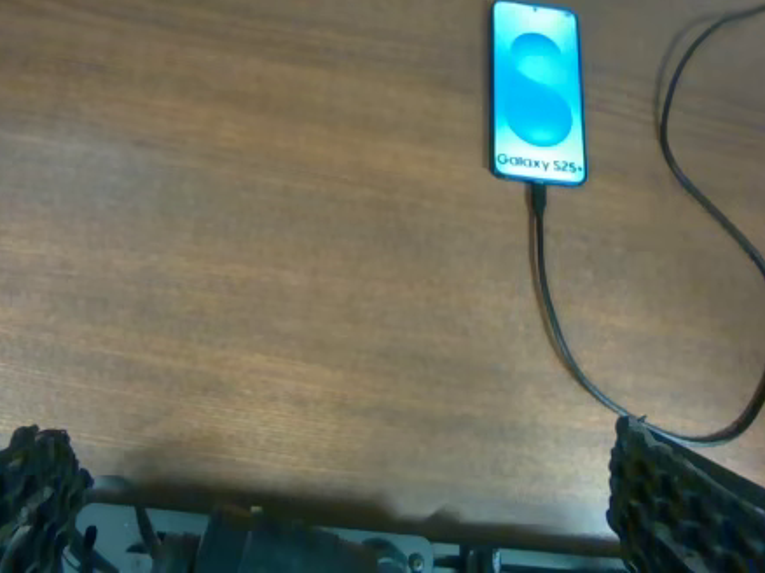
Should the hand be moved left or right to match up with the phone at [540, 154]? Answer in a sentence. Answer: Aligning the TCP with the phone requires a shift to the right.
What advance is still needed to bring the fingertips level with the phone, in meters? Answer in a sentence. Answer: Projected onto the approach axis, the distance from the fingertips to the phone comes to 0.353 m.
